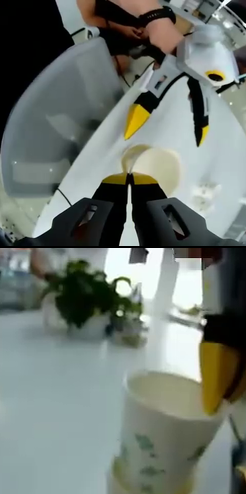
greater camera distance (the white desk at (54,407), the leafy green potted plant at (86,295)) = the leafy green potted plant
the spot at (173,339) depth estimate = 122 cm
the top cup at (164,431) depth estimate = 11 cm
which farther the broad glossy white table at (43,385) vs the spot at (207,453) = the broad glossy white table at (43,385)
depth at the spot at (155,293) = 488 cm
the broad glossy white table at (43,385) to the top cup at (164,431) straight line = 39 cm
